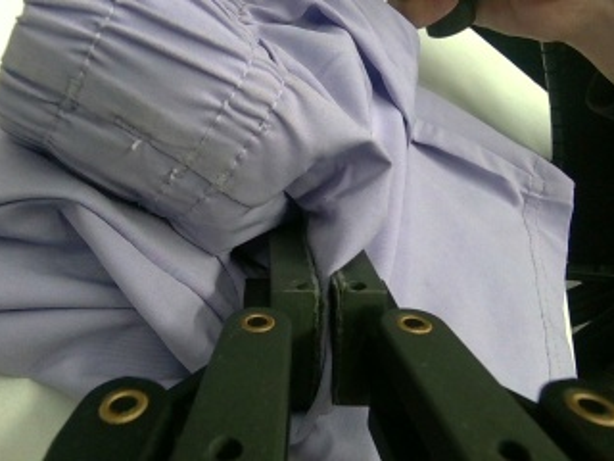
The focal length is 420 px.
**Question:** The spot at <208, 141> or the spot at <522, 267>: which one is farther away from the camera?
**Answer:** the spot at <522, 267>

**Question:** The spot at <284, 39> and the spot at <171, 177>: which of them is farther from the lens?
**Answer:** the spot at <284, 39>

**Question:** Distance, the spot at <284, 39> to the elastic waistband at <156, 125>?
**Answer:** ~0.044 meters

